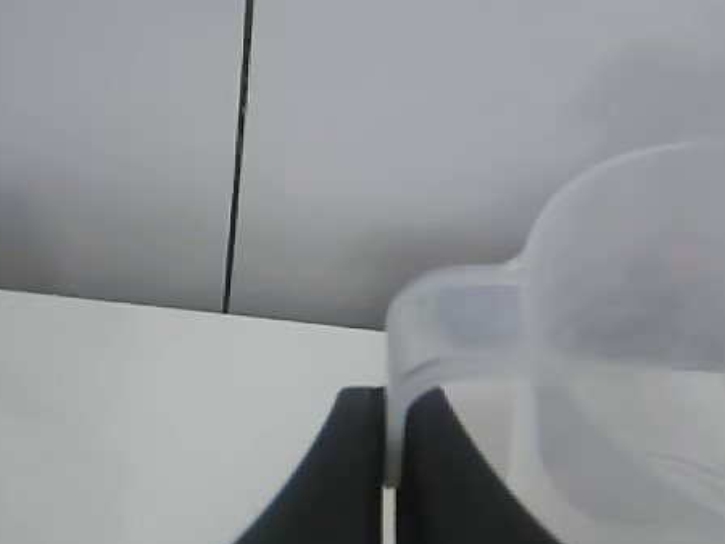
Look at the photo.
[request] Compute the depth of the surface at (198, 12) in camera coordinates.
[A] 23.5 cm [B] 41.0 cm
[reply] [B]
[request] Please report the distance between the lens and the surface at (105, 193).
[A] 30.3 cm [B] 48.5 cm
[reply] [B]
[request] Measure how far the surface at (345, 201) and the surface at (448, 250) are from each other.
[A] 33.3 cm [B] 7.6 cm [C] 15.9 cm [D] 3.6 cm
[reply] [B]
[request] Kindly provide the distance between the surface at (111, 50) and the surface at (198, 12).
[A] 21.7 cm [B] 44.7 cm [C] 10.5 cm [D] 5.1 cm
[reply] [D]
[request] depth check: the surface at (448, 250) beyond the surface at (44, 496)?
[A] Yes [B] No
[reply] [A]
[request] What's the as-the-crow-flies distance from the surface at (5, 214) to the surface at (105, 193)?
[A] 3.7 cm [B] 6.2 cm
[reply] [B]
[request] Give me the range from the camera to the surface at (345, 201).
[A] 49.3 cm [B] 10.8 cm [C] 5.1 cm [D] 23.1 cm
[reply] [A]
[request] Compared with the surface at (111, 50), is the surface at (5, 214) farther from the camera?
[A] Yes [B] No
[reply] [A]
